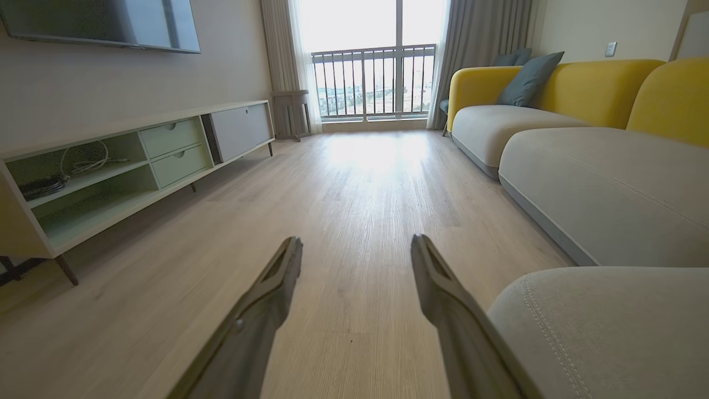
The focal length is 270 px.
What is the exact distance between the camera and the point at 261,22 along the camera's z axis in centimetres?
321.2

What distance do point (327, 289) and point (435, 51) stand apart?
337.8 centimetres

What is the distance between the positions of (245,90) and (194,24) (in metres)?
0.817

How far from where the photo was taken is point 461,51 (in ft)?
10.125

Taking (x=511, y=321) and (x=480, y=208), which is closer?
(x=511, y=321)

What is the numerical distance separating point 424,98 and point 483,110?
5.547 ft

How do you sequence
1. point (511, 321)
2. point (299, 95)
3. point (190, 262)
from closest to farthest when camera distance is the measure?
point (511, 321) < point (190, 262) < point (299, 95)

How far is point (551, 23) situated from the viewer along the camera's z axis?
8.051ft

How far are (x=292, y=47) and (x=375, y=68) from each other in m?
1.076

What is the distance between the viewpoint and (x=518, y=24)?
2.860 metres

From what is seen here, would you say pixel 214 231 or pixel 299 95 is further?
pixel 299 95

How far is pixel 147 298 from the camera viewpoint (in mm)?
926

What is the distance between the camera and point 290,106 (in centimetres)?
335.0

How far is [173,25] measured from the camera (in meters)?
1.855

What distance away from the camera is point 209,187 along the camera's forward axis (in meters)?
1.966

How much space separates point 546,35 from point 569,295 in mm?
3201

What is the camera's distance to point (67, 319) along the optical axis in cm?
85.6

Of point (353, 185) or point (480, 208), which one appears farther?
point (353, 185)

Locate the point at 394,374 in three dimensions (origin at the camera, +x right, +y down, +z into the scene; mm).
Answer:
(95, 405, 628)

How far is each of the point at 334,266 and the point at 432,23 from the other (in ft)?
11.153

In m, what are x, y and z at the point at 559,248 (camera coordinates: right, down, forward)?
(0.770, 0.184, 1.012)

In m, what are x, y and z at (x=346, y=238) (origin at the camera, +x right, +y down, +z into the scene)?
(-0.030, 0.170, 1.198)

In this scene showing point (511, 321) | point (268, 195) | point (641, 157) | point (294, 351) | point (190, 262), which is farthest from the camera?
point (268, 195)
